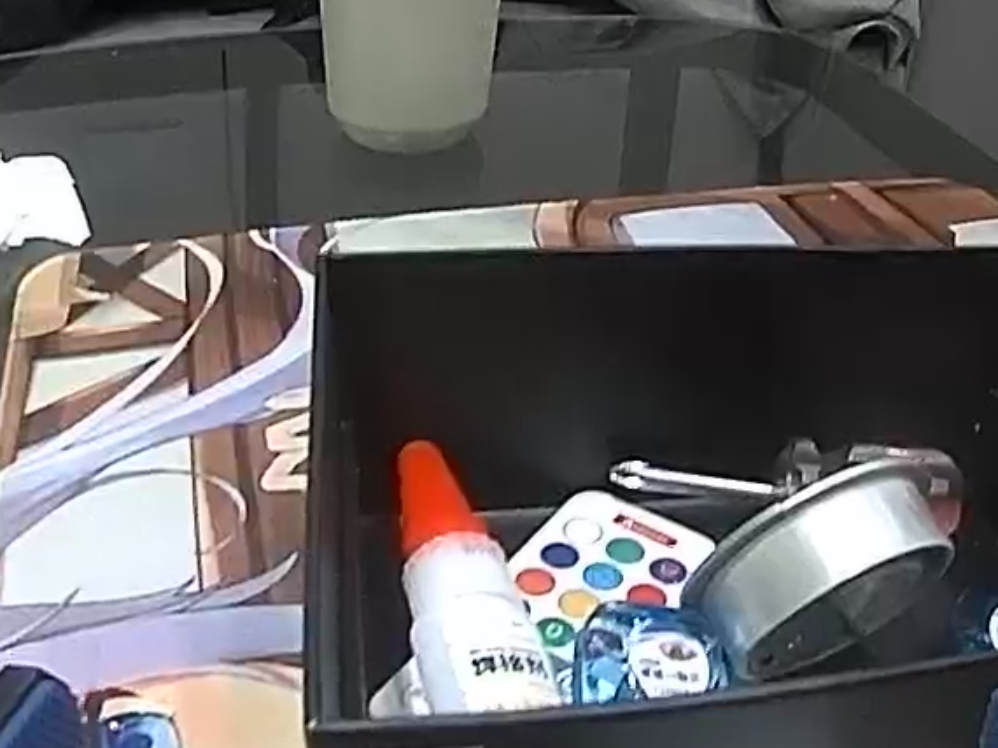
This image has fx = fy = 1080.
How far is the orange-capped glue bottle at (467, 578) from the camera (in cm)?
20.6
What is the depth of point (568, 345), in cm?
23.2
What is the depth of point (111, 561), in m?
0.236
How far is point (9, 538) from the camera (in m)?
0.238
